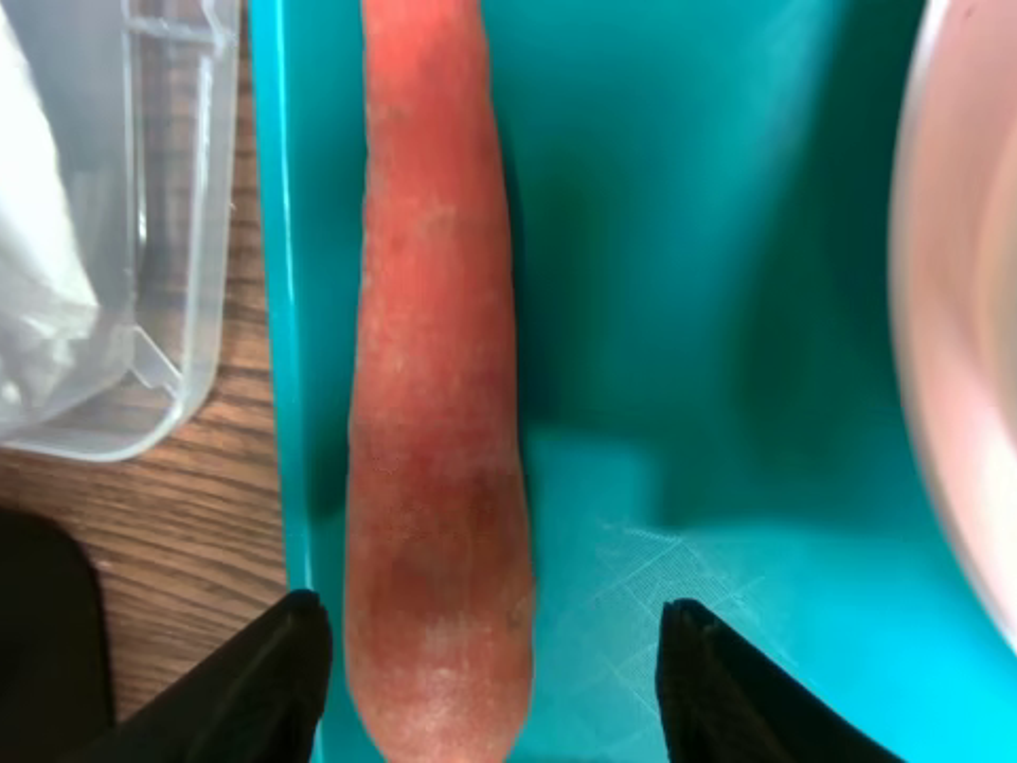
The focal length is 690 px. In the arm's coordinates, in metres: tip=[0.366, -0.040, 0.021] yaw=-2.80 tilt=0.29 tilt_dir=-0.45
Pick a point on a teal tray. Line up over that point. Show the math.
Teal tray: at (698, 113)
Going straight down, the gripper lands at: (489, 626)
Error right in the picture ≈ 0.024 m
Error up in the picture ≈ 0.069 m
Picture right, in the arm's axes = (cos(yaw), sin(yaw)) = (cos(-2.80), sin(-2.80)) = (-0.942, -0.335)
Picture up, in the arm's axes = (-sin(yaw), cos(yaw)) = (0.335, -0.942)
Move = error right * picture right + error up * picture up = 0.024 * (-0.942, -0.335) + 0.069 * (0.335, -0.942) = (0.001, -0.073) m
New position = tip + move = (0.366, -0.040) + (0.001, -0.073) = (0.367, -0.113) m
Length of the move = sqrt(0.001^2 + (-0.073)^2) = 0.073 m
Already lined up (within 0.02 m)? 0.073 >= 0.02, so no
